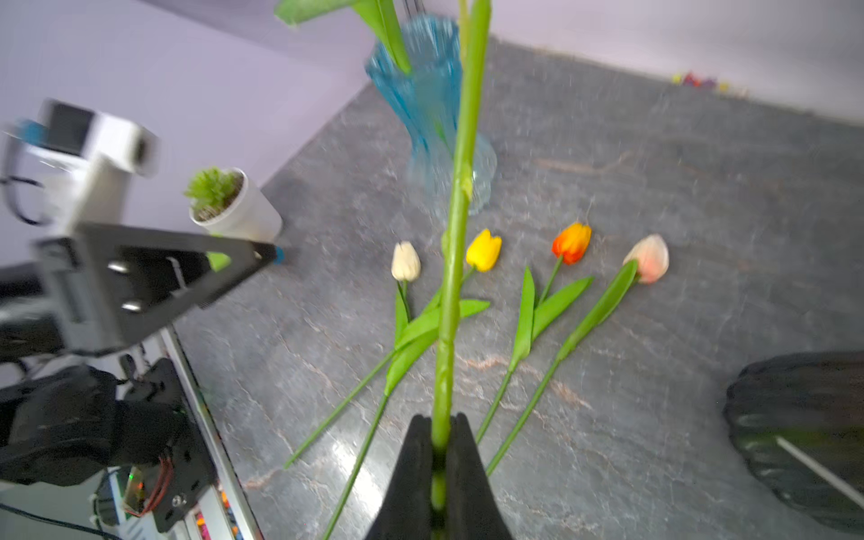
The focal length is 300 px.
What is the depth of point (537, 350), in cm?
31.2
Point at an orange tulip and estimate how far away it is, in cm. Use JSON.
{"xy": [571, 242], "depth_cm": 32.3}
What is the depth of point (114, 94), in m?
0.421
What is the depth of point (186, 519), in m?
0.331
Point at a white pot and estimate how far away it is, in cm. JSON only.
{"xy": [250, 220], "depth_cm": 43.3}
